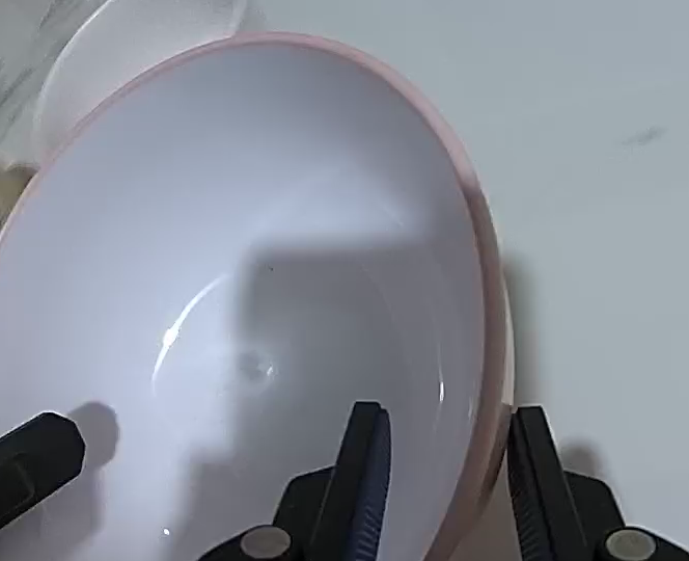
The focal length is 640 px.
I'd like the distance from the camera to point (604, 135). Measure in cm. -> 21.4cm.
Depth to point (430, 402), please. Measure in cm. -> 15.7cm.
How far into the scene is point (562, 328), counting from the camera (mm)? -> 196mm.
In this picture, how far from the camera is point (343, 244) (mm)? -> 179mm.
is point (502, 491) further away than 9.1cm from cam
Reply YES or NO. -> YES.
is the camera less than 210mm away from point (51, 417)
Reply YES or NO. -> YES.
